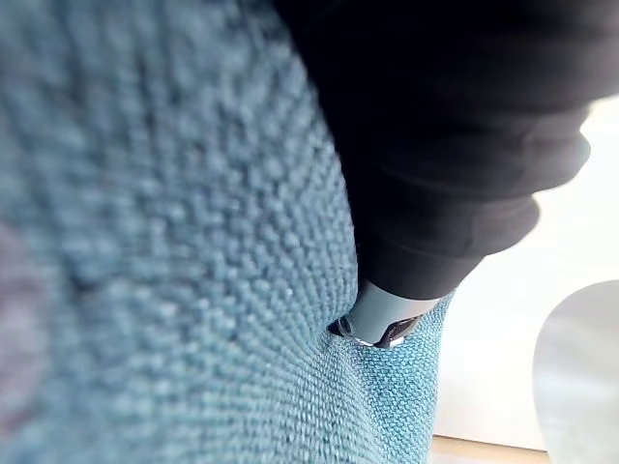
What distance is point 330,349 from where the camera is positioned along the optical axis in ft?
0.286

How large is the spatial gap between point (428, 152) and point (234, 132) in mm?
40

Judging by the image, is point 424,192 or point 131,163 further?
point 424,192

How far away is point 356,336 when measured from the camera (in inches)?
3.76

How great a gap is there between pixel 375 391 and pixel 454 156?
87 millimetres

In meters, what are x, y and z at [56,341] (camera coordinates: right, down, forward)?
(-0.037, 0.014, 0.041)

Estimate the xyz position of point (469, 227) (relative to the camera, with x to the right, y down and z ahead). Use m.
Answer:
(0.037, -0.003, 0.071)

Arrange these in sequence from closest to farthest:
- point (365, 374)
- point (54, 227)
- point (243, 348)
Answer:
1. point (54, 227)
2. point (243, 348)
3. point (365, 374)

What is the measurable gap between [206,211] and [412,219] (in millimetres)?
47

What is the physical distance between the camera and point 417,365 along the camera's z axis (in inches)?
4.49

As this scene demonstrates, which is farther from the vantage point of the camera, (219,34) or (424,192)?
(424,192)

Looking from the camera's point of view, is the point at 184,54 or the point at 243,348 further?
the point at 243,348

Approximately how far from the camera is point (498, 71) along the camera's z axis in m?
0.051

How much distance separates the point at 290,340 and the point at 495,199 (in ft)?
0.196

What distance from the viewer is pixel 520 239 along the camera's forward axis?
2.96 inches

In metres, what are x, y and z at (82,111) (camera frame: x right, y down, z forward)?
(-0.032, -0.018, 0.040)

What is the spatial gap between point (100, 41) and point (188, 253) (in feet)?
0.104

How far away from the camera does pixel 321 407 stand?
82 mm

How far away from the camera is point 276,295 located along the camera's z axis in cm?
6.6

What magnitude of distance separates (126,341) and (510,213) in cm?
8.2

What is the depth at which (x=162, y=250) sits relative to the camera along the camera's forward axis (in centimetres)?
4.8

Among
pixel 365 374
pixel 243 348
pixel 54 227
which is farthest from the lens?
pixel 365 374

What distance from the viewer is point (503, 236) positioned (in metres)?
0.073
